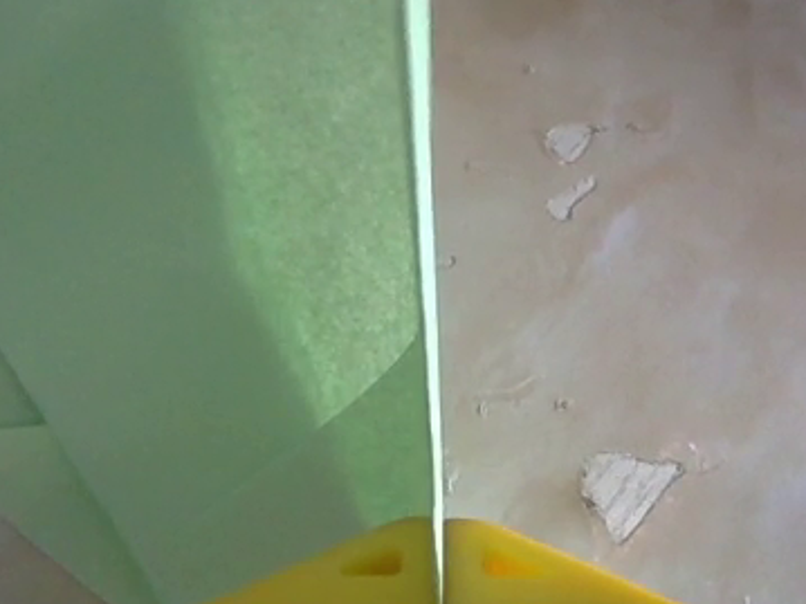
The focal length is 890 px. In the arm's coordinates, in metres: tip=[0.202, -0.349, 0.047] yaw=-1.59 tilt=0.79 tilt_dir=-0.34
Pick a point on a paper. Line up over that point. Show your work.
Paper: pixel (113, 34)
Where the gripper would land: (367, 551)
Error right in the image ≈ -0.041 m
Error up in the image ≈ 0.070 m
Image right, in the arm's axes = (cos(yaw), sin(yaw)) = (cos(-1.59), sin(-1.59)) = (-0.019, -1.000)
Image up, in the arm's axes = (-sin(yaw), cos(yaw)) = (1.000, -0.019)
Move = error right × image right + error up × image up = -0.041 × (-0.019, -1.000) + 0.070 × (1.000, -0.019) = (0.071, 0.040) m
Goal = tip + move = (0.202, -0.349) + (0.071, 0.040) = (0.273, -0.309) m
Length of the move = √(0.071² + 0.040²) = 0.081 m
Lined up to begin with (within 0.02 m)? 0.081 ≥ 0.02, so no
